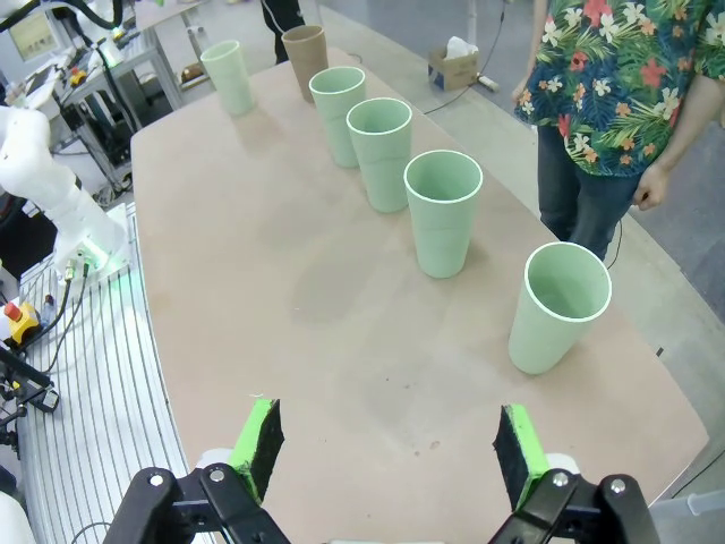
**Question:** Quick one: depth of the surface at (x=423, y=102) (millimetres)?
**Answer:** 2262 millimetres.

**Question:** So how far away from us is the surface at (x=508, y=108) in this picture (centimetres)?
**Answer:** 215.3 centimetres.

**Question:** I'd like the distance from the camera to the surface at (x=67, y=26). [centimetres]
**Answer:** 192.0 centimetres.

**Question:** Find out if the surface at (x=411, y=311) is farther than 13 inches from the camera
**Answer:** Yes.

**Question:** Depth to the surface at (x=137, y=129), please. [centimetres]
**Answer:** 212.7 centimetres.

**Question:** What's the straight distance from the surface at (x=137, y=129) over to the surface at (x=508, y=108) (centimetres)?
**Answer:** 227.0 centimetres.

